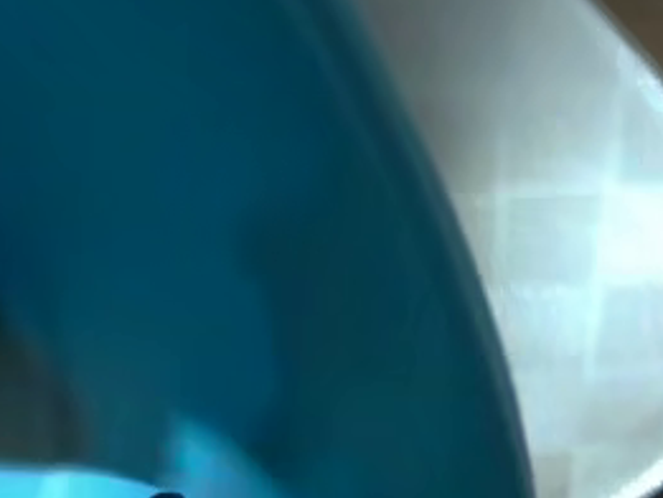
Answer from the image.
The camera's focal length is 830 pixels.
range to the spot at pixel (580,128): 3.6 inches.
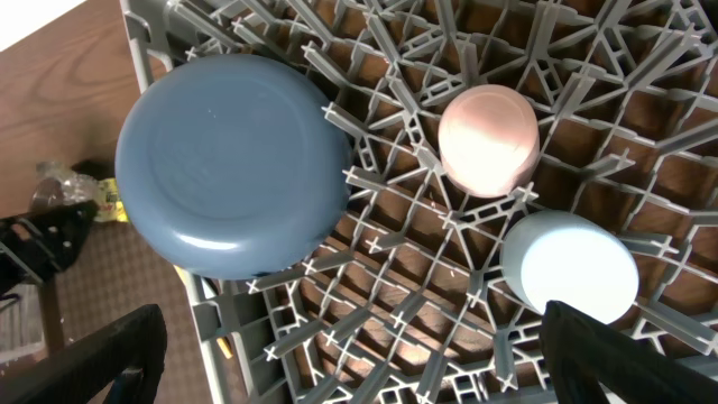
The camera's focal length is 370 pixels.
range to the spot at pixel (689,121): 10.3 inches.
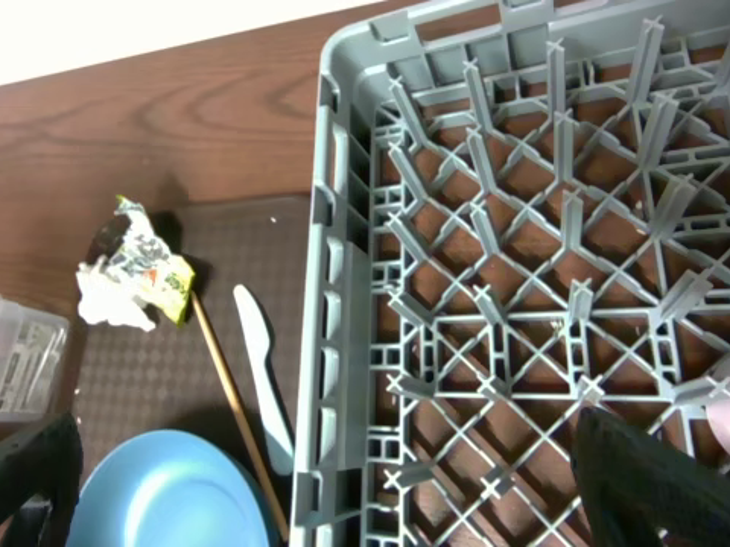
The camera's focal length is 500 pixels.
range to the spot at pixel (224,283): 18.3 inches.
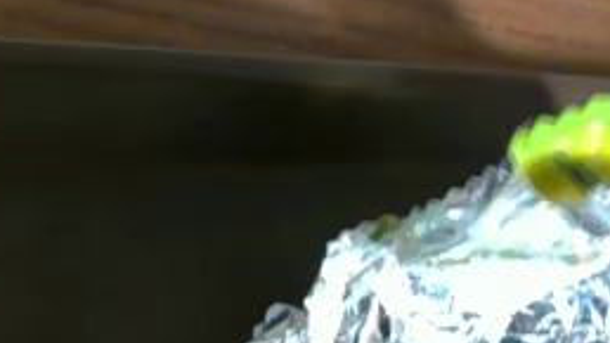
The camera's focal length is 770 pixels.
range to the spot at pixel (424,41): 5.8 inches.
